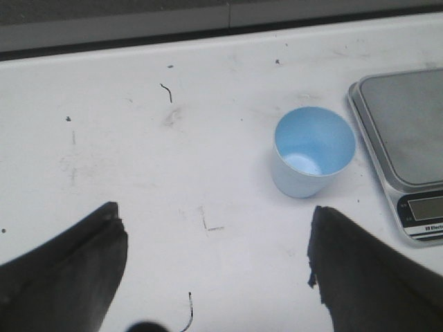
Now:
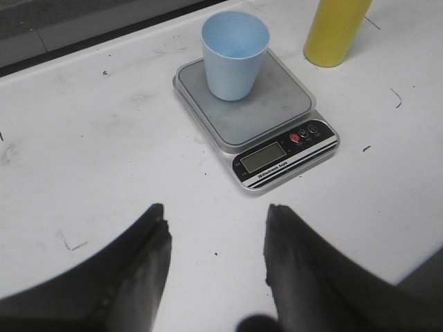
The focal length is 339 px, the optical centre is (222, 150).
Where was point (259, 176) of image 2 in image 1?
[427, 228]
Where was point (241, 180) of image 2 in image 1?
[404, 226]
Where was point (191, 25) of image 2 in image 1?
[380, 32]
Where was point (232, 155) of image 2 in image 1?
[399, 193]
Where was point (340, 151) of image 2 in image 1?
out of view
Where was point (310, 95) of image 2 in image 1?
out of view
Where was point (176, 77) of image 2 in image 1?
[356, 85]
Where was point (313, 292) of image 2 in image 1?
on the gripper
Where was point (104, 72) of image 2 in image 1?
[277, 61]
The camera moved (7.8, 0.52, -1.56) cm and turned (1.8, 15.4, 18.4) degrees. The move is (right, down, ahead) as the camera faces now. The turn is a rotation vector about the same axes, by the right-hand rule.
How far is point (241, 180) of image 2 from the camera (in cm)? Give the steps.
Match in image 1: (404, 226)
Lens distortion: small
Without the rotation = (404, 226) rotated by (-1.8, -15.4, -18.4) degrees = (315, 187)
Shift in x = 315 − 241 = 74 px
Pixels from centre = 315 − 222 = 93 px
Depth = (focal length × move right − pixels from centre × move ahead) / shift = (339 × 7.8 − 93 × (-1.56)) / 74 = (2644.2 − (-145.08)) / 74 = 2789.28 / 74 = 37.7 cm
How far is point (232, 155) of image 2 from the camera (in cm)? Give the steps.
Match in image 1: (399, 193)
Lens distortion: small
Without the rotation = (399, 193) rotated by (-1.8, -15.4, -18.4) degrees = (302, 160)
Shift in x = 302 − 232 = 70 px
Pixels from centre = 302 − 222 = 80 px
Depth = (focal length × move right − pixels from centre × move ahead) / shift = (339 × 7.8 − 80 × (-1.56)) / 70 = (2644.2 − (-124.8)) / 70 = 2769 / 70 = 39.6 cm
